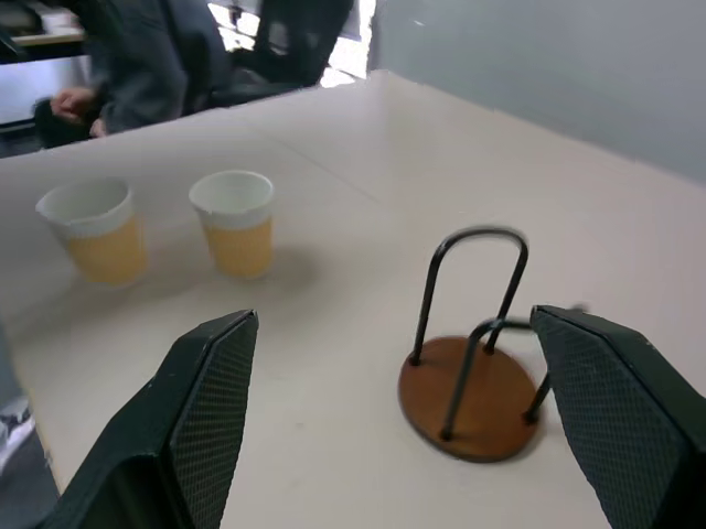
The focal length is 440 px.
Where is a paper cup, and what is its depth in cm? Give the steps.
Location: (228, 231)
Edge pixels: (231, 171), (231, 274)
Apparent size = 274 - 171 = 103 px
Real size ≈ 9.5 cm
Depth = focal length * real size / apparent size = 440 * 9.5 / 103 = 40.6 cm
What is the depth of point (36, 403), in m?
0.31
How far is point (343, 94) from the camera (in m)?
0.81
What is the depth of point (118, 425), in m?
0.06
